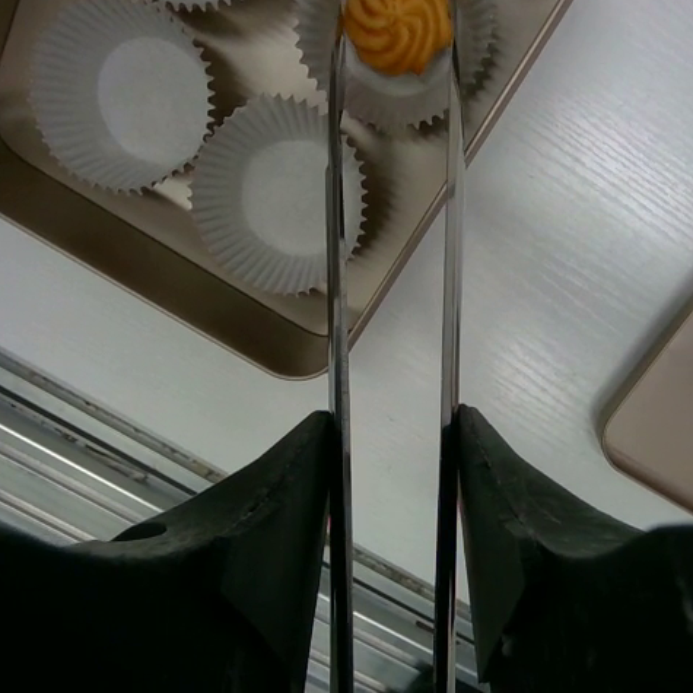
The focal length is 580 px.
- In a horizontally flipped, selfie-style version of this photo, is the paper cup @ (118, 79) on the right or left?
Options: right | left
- right
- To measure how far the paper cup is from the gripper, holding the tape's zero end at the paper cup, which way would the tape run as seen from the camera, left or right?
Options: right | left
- right
